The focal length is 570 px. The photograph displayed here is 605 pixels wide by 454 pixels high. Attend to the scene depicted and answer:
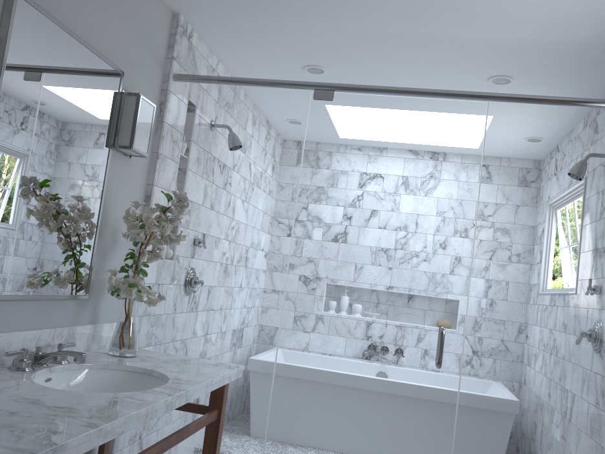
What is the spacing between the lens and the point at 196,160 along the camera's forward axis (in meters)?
6.52

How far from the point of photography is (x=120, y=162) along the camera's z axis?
257 centimetres

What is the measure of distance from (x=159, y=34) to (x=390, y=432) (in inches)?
162

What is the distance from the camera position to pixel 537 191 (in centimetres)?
736

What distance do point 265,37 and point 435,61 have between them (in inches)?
36.2

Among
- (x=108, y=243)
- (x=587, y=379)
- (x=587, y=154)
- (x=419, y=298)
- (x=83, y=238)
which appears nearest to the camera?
(x=83, y=238)

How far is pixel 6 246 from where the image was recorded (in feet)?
6.15

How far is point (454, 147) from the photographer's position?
7.52 m

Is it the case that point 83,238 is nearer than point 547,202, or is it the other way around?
point 83,238

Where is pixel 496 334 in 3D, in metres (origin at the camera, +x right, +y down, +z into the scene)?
(2.20, 1.22, 6.46)

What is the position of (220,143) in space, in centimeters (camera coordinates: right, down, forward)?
(-99, -100, 687)

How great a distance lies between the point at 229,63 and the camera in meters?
3.53

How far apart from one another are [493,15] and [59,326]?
2.25 meters

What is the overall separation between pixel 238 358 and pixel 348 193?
2.58 metres

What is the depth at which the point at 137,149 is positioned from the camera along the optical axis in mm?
2534

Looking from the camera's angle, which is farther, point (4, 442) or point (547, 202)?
point (547, 202)

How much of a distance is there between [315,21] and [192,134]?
13.4 ft

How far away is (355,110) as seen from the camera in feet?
26.2

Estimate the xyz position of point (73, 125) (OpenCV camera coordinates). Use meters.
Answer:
(-0.86, -0.38, 2.16)

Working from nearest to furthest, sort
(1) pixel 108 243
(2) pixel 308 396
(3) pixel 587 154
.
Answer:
(1) pixel 108 243 → (2) pixel 308 396 → (3) pixel 587 154

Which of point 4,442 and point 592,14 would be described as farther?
point 592,14

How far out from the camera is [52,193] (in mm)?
2082

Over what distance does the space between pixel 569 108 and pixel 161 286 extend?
5090 mm
